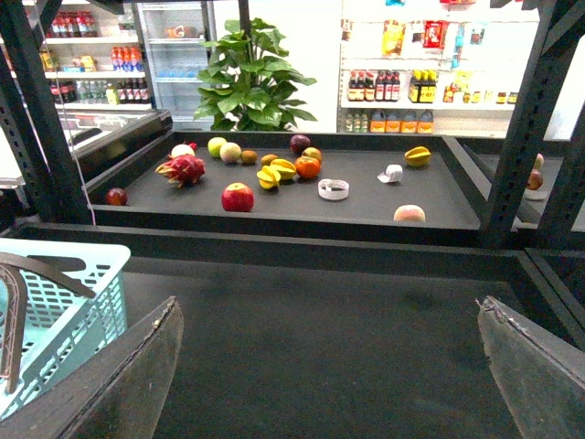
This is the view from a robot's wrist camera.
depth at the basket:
60.2 centimetres.
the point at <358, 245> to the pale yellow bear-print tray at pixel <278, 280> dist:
No pale yellow bear-print tray in this image.
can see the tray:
Yes.
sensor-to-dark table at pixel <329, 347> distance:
63.2 centimetres.
